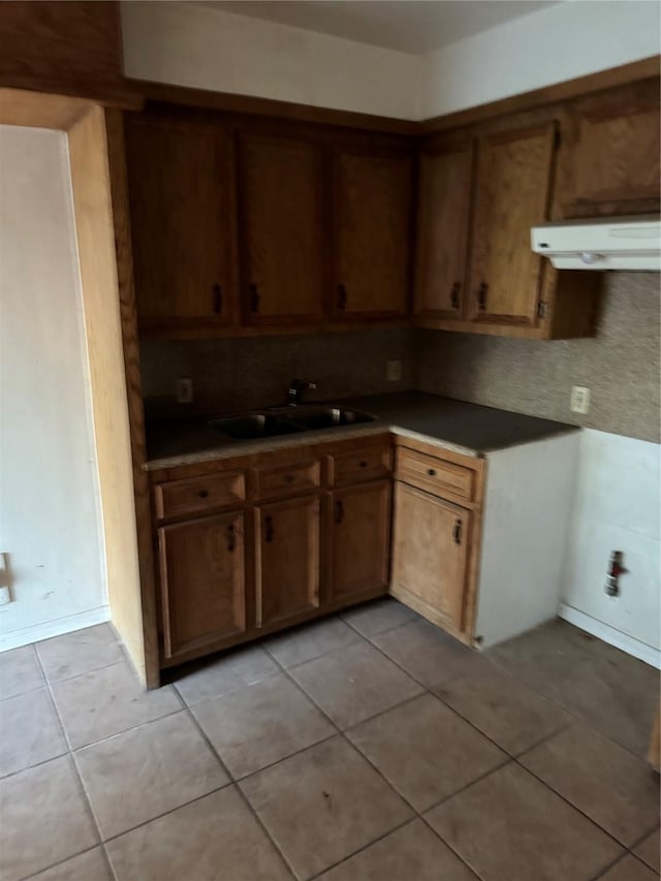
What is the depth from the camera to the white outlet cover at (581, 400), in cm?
272.1
